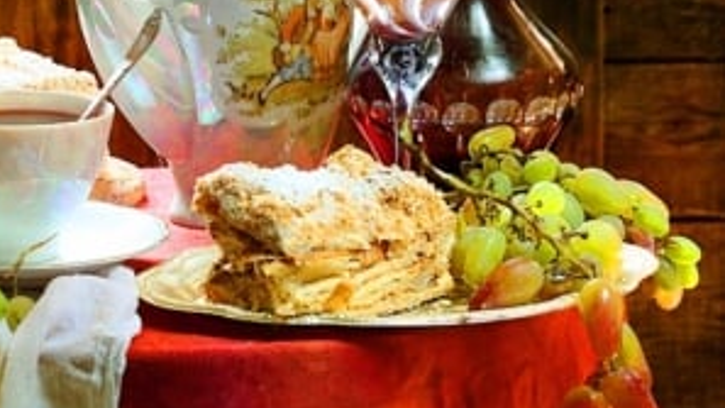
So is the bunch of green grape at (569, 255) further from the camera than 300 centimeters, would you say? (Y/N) N
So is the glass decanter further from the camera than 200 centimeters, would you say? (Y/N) N
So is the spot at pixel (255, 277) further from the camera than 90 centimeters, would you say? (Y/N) Y
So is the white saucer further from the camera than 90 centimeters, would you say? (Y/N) Y
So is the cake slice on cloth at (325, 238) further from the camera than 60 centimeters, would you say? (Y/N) Y
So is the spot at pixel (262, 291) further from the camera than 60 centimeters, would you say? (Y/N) Y
